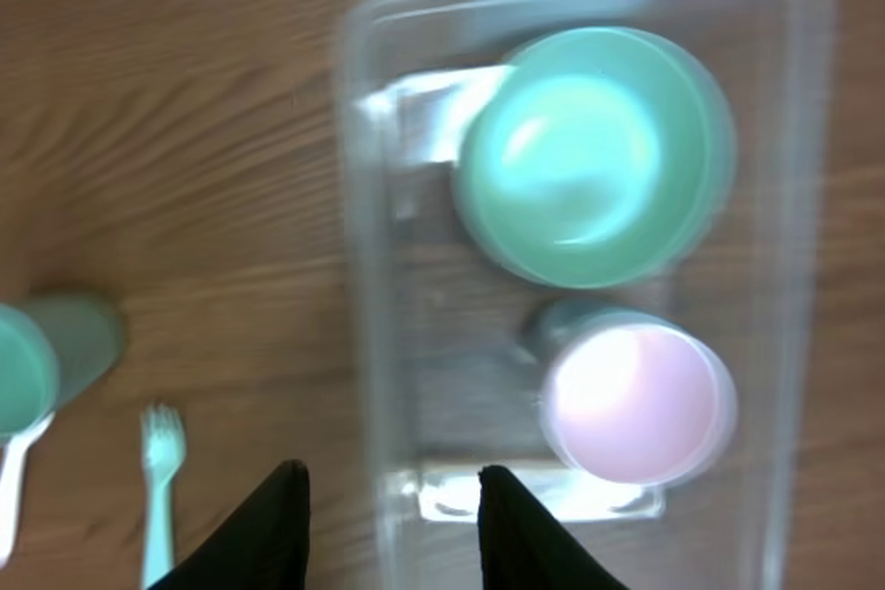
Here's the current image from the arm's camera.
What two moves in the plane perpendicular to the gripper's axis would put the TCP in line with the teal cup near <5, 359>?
Left: 23.8 centimeters, then down: 10.3 centimeters

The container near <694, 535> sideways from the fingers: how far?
Right: 19.7 centimeters

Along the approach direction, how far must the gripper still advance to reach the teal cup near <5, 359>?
19.9 centimeters

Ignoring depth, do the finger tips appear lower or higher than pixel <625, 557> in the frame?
Higher

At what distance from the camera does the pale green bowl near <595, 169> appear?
29.2 centimeters

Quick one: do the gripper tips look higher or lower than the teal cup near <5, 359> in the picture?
Lower

